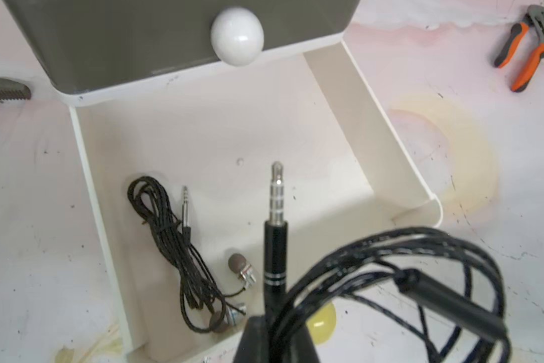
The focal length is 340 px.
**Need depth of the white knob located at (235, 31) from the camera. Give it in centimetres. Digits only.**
17.1

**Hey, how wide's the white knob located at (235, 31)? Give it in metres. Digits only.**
0.027

